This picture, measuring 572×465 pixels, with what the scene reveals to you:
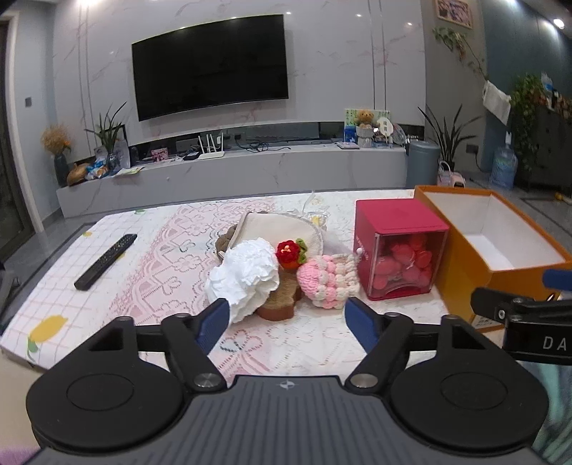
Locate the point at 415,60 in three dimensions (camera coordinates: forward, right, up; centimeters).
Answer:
(170.6, 107.1, 153.2)

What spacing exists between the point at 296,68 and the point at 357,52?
522mm

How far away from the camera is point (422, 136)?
2047 millimetres

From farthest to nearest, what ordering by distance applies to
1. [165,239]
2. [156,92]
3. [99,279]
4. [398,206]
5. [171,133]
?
[171,133], [156,92], [165,239], [99,279], [398,206]

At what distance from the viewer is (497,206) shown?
0.459 m

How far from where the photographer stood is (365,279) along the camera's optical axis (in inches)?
15.51

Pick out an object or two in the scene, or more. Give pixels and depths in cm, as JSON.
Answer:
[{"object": "cream fabric pouch", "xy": [282, 229], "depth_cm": 47.1}, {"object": "small crocheted red flower", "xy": [288, 252], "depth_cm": 39.7}, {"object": "black remote", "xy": [105, 262], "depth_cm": 51.3}, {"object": "table", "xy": [64, 286], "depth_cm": 45.0}]

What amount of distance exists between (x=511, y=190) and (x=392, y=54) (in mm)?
1738

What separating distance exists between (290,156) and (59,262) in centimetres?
166.2

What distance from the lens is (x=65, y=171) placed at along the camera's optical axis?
75.22 inches

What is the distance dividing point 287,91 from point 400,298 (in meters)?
1.886

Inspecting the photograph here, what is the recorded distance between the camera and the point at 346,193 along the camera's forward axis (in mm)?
783

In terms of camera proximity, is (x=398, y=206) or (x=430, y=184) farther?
(x=430, y=184)

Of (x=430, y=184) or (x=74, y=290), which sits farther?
(x=430, y=184)

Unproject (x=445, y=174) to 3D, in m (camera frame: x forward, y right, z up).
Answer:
(1.808, 1.231, 0.525)

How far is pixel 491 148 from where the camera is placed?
6.732 ft

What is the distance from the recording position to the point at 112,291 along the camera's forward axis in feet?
1.440

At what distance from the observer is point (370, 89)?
1862 mm
